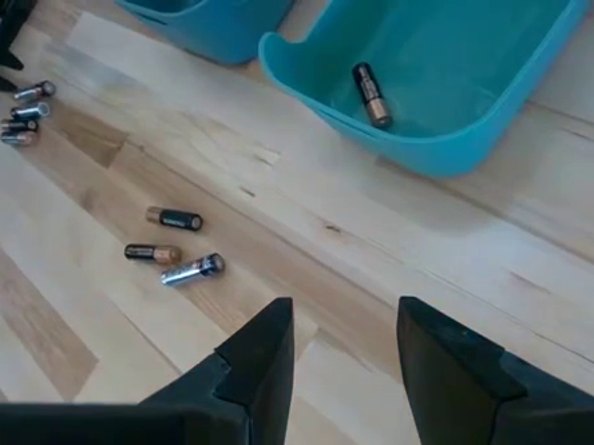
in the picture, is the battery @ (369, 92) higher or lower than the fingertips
higher

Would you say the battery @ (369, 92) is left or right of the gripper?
right

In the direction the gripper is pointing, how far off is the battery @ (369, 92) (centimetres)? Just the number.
21.5

